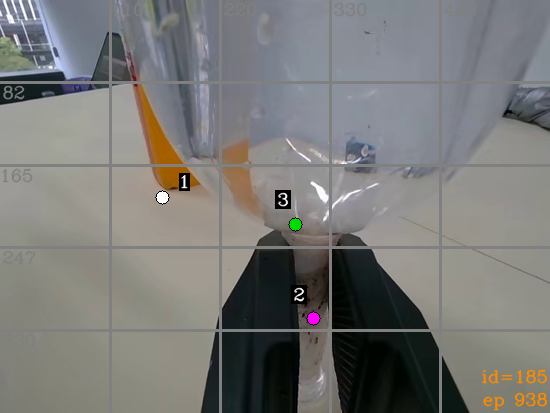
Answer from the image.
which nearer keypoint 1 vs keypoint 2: keypoint 2
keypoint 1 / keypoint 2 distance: 7.4 inches
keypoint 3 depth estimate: 3.0 inches
